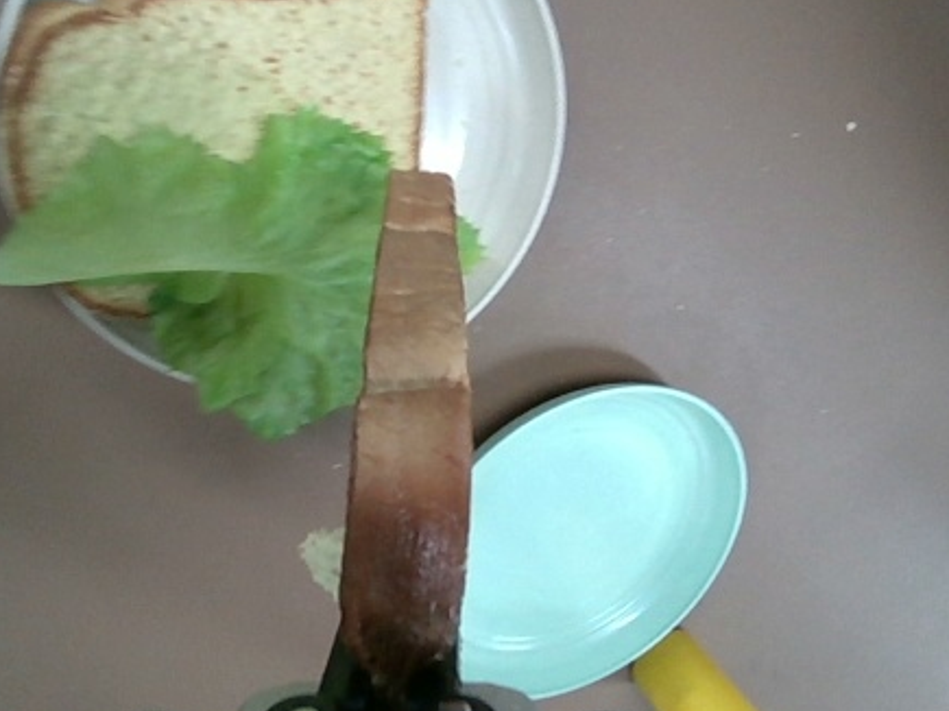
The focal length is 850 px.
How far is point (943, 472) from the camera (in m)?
0.599
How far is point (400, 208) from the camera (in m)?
0.168
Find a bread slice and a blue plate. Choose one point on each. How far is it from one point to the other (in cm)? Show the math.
Bread slice: pixel (199, 59), depth ~ 26.6 cm
Blue plate: pixel (607, 511), depth ~ 47.3 cm
Difference in the image plane ~ 25.0 cm
Depth difference = 47.3 - 26.6 = 20.7 cm
Total distance = sqrt(difference in the image plane**2 + depth difference**2) = sqrt(25.0**2 + 20.7**2) = 32.5 cm
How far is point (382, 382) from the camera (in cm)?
12.6
